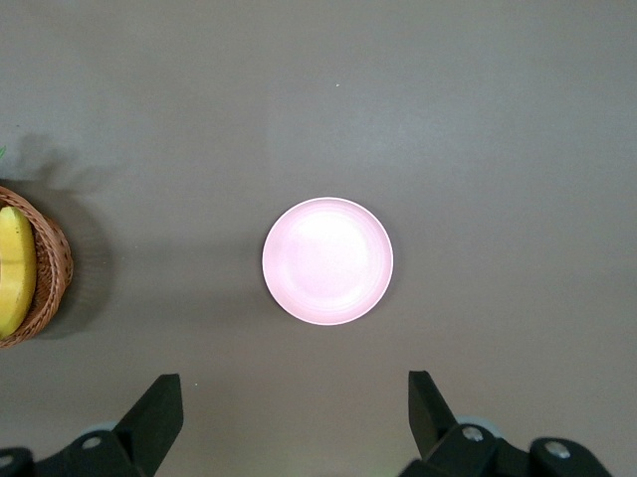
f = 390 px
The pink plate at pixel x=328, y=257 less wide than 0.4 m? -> Yes.
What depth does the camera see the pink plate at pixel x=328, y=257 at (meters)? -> 0.597 m.
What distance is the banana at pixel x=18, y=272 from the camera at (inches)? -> 21.4 in.
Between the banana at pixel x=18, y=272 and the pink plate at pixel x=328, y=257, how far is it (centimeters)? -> 44.8 cm.
